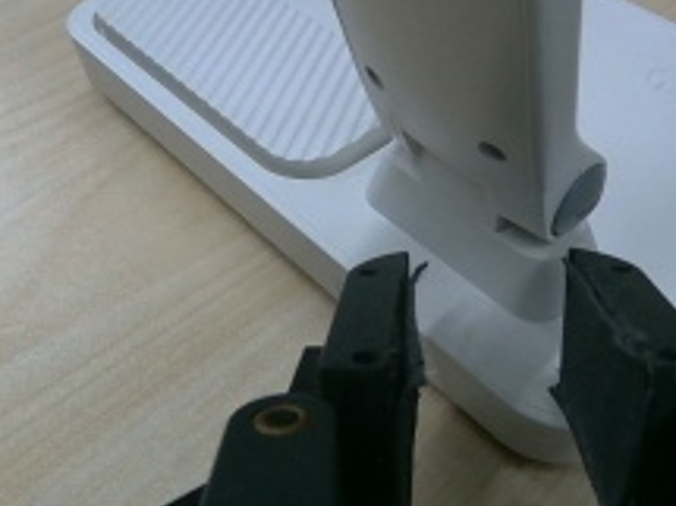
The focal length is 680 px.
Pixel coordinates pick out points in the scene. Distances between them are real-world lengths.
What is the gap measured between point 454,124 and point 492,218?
0.066 feet

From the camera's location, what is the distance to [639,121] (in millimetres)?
147

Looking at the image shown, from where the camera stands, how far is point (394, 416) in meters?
0.070

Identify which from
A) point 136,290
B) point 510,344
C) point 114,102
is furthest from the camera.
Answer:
point 114,102

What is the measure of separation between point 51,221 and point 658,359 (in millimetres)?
138

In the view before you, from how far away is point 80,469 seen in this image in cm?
12.4

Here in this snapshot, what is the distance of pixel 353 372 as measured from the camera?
0.226 feet

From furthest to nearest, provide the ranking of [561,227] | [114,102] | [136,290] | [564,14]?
[114,102] > [136,290] > [561,227] > [564,14]

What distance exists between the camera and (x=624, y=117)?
14.8 centimetres

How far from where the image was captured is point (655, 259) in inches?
4.80

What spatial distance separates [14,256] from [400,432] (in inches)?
4.52

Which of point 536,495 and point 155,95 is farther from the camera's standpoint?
point 155,95

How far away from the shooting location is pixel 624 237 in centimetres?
12.6

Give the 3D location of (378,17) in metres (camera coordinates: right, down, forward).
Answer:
(0.005, -0.025, 0.073)

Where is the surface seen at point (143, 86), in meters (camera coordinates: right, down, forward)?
(-0.043, -0.037, 0.161)

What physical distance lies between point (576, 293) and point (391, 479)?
0.110ft

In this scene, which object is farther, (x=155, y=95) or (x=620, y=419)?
(x=155, y=95)

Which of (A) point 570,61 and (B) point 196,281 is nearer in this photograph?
(A) point 570,61

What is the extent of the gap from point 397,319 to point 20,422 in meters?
0.085

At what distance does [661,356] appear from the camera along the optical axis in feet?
0.214

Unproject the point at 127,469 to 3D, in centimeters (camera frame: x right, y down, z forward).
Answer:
(-3.6, 3.8, 12.3)

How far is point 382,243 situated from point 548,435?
45 millimetres

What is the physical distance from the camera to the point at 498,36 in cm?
5.9
